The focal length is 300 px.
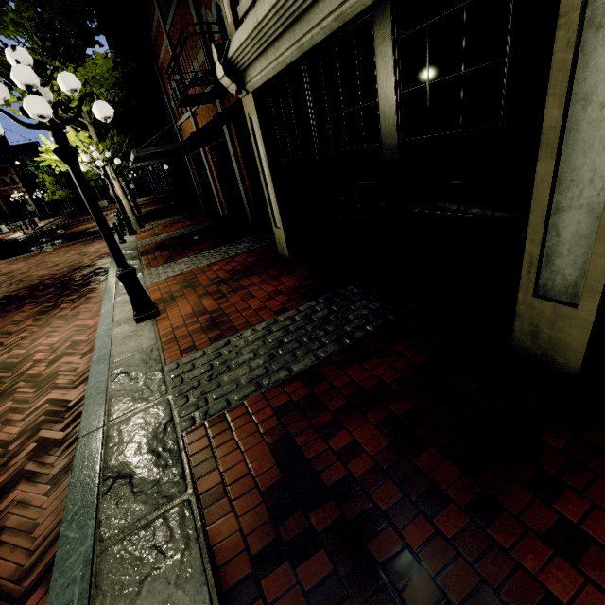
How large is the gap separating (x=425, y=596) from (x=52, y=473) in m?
3.19

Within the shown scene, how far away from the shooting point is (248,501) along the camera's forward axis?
2.08 meters

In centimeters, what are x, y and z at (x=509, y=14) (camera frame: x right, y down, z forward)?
(137, -191, 201)

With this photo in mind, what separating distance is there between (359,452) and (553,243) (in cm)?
211

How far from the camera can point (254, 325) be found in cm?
418

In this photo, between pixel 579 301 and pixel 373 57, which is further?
pixel 373 57

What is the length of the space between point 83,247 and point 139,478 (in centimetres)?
1553

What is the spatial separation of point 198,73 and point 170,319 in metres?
5.20

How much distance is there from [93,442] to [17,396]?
2.24 m

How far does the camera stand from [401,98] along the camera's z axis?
9.59 feet

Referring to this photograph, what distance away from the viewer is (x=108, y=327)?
5.07 m

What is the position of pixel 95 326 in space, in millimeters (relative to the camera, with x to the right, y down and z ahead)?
(-3856, 448, 5621)

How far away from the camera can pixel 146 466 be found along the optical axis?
8.11 feet

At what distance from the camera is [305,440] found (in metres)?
2.41

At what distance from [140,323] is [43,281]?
7.44 metres

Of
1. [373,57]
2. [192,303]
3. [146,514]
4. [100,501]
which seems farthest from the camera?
[192,303]

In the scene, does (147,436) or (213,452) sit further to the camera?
(147,436)

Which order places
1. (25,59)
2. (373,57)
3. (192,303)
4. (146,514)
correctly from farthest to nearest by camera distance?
(192,303)
(25,59)
(373,57)
(146,514)

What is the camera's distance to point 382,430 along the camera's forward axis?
7.77 feet

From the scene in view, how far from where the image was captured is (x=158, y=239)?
37.5 feet

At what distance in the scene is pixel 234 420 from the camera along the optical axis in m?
2.76

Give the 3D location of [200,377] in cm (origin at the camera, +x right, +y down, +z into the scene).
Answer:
(-114, 84, 338)

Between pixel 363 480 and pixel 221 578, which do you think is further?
pixel 363 480
